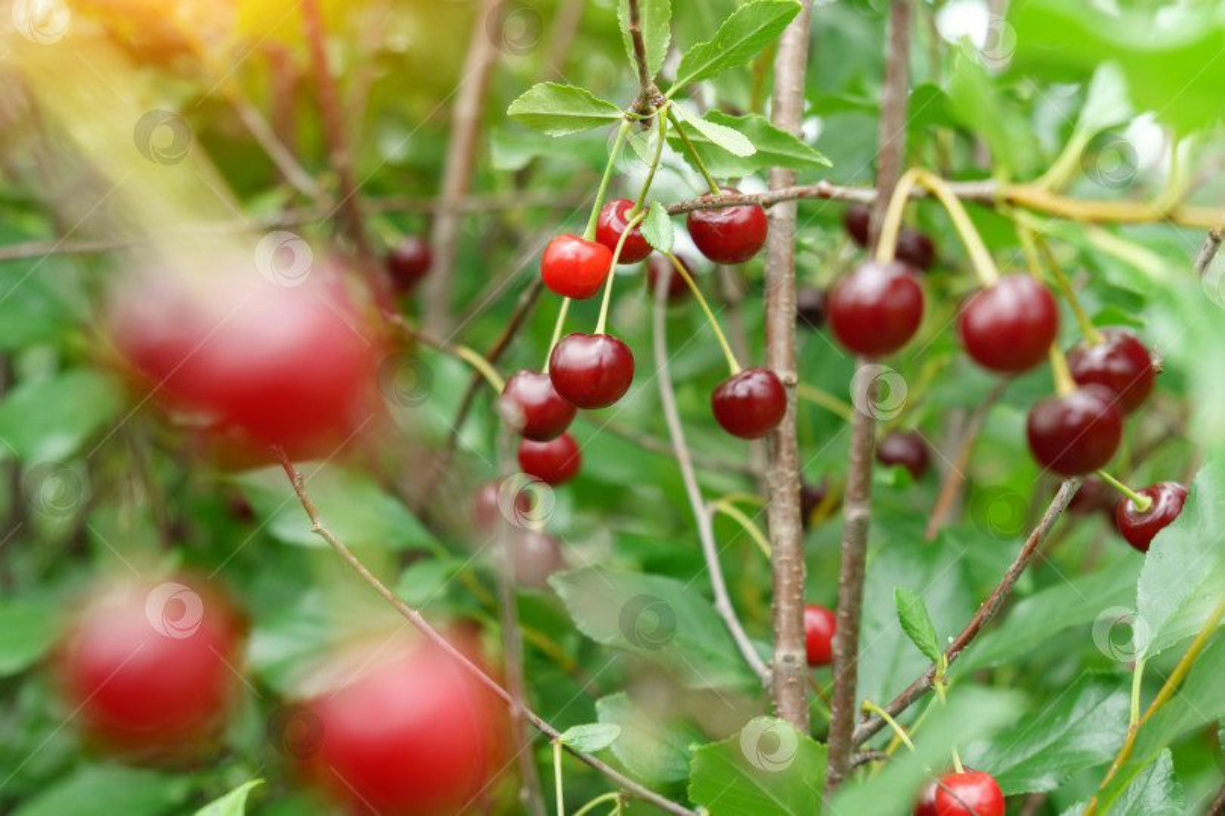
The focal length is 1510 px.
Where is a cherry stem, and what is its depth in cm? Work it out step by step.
Position in the image: (614, 271)
Edge pixels: (596, 333), (635, 215)
Size in pixels = √((635 − 596)² + (333 − 215)²) = 124 px
Physical size ≈ 2.4 cm
Depth = focal length × physical size / size in pixels = 1510 × 2.4 / 124 = 29.2 cm
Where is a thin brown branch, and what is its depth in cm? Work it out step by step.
Position in the image: (694, 490)
Edge pixels: (661, 275), (764, 683)
Size in pixels = √((764 − 661)² + (683 − 275)²) = 421 px
Physical size ≈ 10.7 cm
Depth = focal length × physical size / size in pixels = 1510 × 10.7 / 421 = 38.4 cm
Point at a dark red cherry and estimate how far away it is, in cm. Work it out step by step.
Position in the image: (1076, 431)
Edge pixels: (1032, 451), (1118, 410)
Size in pixels = √((1118 − 1032)² + (451 − 410)²) = 95 px
Physical size ≈ 1.7 cm
Depth = focal length × physical size / size in pixels = 1510 × 1.7 / 95 = 27.0 cm
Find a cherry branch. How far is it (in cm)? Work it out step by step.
Position in the image: (979, 617)
Edge pixels: (861, 744), (1082, 481)
Size in pixels = √((1082 − 861)² + (744 − 481)²) = 344 px
Physical size ≈ 6.5 cm
Depth = focal length × physical size / size in pixels = 1510 × 6.5 / 344 = 28.5 cm
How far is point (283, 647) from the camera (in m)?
0.419
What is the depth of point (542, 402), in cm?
31.5
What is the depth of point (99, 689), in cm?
37.9
